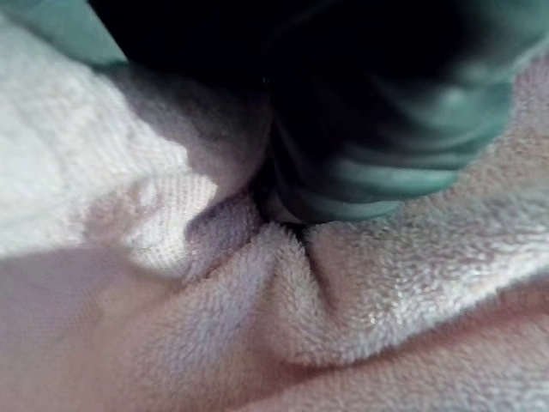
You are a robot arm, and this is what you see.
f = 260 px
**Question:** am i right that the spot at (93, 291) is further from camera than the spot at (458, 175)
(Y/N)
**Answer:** Y

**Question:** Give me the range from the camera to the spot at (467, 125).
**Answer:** Maybe 5.5 centimeters.

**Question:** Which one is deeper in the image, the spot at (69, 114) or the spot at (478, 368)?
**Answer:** The spot at (69, 114) is the farther one.

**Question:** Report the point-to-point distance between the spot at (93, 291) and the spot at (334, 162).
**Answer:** 10.0 centimeters

